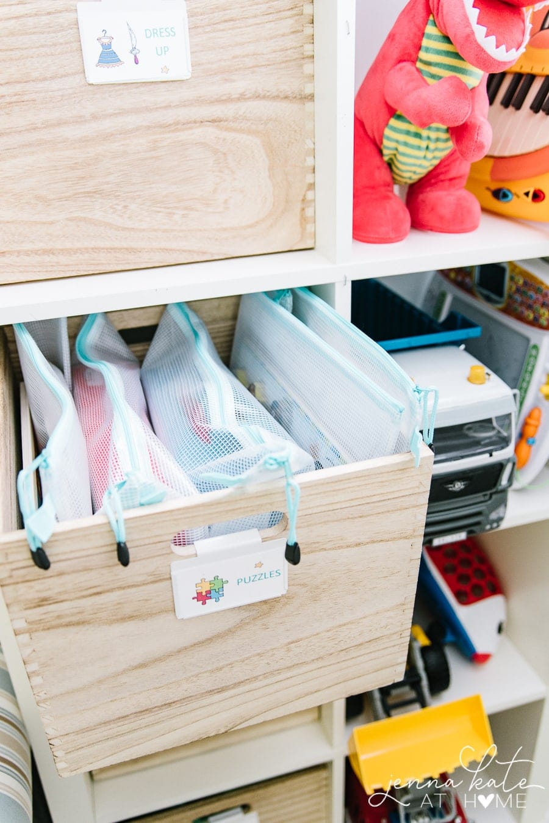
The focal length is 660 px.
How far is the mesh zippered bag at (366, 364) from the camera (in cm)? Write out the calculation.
Edge pixels: (294, 289), (419, 459)
True span ~ 19.5 cm
Span in pixels = sqrt((419 - 294)**2 + (459 - 289)**2) = 211 px
Depth = focal length * true span / span in pixels = 660 * 19.5 / 211 = 61.0 cm
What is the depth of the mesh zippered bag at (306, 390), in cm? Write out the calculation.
Edge pixels: (240, 297), (393, 454)
True span ~ 21.6 cm
Span in pixels = sqrt((393 - 240)**2 + (454 - 297)**2) = 219 px
Depth = focal length * true span / span in pixels = 660 * 21.6 / 219 = 65.1 cm
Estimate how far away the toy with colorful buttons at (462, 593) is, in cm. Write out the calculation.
Edge pixels: (425, 547), (488, 660)
True span ~ 22.6 cm
Span in pixels = sqrt((488 - 425)**2 + (660 - 547)**2) = 129 px
Depth = focal length * true span / span in pixels = 660 * 22.6 / 129 = 115.6 cm
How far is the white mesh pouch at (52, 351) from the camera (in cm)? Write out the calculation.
Edge pixels: (62, 318), (69, 389)
True span ~ 7.9 cm
Span in pixels = sqrt((69 - 62)**2 + (389 - 318)**2) = 71 px
Depth = focal length * true span / span in pixels = 660 * 7.9 / 71 = 73.4 cm
